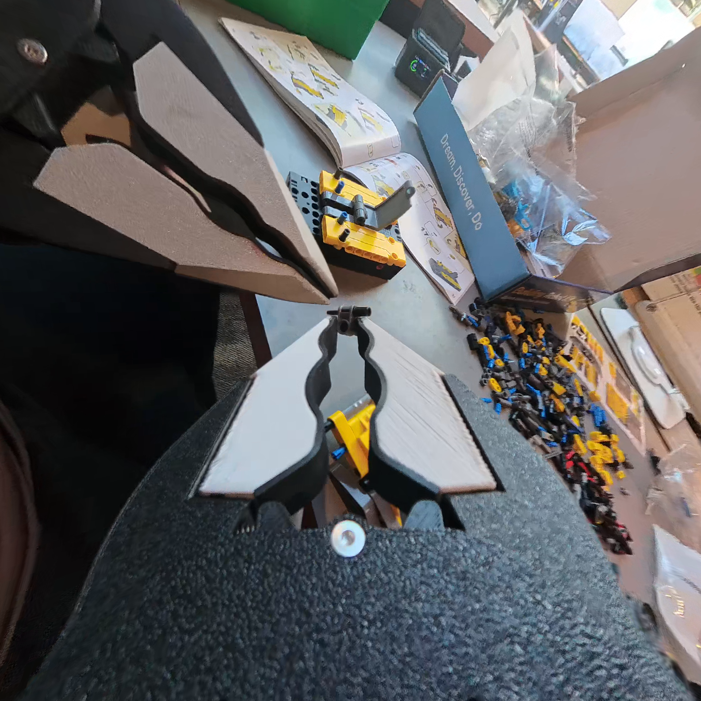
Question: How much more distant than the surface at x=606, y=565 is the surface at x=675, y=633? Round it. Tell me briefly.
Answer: The surface at x=675, y=633 sits 9 inches further back.

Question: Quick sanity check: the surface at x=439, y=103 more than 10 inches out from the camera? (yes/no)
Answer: Yes

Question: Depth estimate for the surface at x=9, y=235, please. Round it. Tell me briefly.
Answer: About 4 inches from the camera.

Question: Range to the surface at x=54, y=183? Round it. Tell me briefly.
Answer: 3 inches or so.

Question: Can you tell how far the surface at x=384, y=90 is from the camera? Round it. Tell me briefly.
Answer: Maybe 17 inches.

